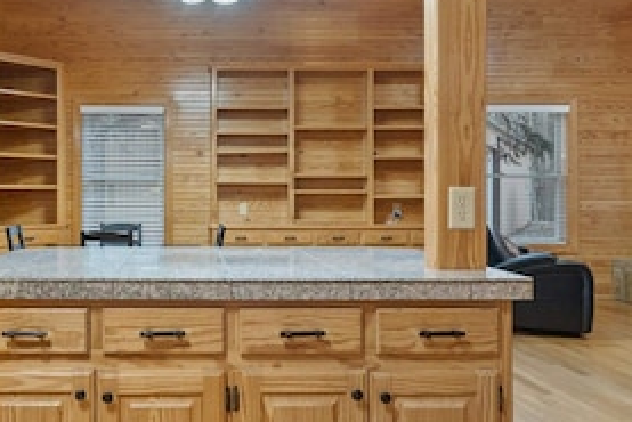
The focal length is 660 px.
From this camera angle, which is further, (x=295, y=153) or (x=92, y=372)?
(x=295, y=153)

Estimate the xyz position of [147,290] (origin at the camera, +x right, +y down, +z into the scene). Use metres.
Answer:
(-0.47, 0.22, 1.78)

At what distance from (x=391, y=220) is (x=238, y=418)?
519cm

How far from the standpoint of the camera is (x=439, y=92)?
2140 mm

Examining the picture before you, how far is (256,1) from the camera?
22.3 feet

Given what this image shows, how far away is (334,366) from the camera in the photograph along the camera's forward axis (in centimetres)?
191

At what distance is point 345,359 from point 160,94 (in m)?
5.23

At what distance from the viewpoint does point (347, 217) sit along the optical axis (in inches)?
273

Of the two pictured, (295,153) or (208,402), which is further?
(295,153)

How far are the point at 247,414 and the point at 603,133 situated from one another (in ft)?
22.0

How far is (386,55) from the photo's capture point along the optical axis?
7.09 m

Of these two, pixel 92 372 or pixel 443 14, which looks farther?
pixel 443 14

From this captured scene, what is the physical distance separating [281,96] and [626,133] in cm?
367

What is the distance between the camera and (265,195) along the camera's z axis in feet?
22.5

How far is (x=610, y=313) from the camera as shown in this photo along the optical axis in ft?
22.7

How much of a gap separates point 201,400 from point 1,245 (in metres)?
4.63

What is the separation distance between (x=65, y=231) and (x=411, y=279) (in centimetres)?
507

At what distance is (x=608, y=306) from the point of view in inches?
286

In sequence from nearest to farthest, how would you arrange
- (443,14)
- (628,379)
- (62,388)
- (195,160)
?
(62,388) → (443,14) → (628,379) → (195,160)

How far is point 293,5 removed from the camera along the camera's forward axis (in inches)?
271

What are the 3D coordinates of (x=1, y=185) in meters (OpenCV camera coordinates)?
(-2.95, -0.23, 5.75)

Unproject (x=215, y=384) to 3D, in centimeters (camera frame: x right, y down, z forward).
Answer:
(-29, 49, 185)

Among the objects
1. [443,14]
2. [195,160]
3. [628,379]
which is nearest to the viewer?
[443,14]
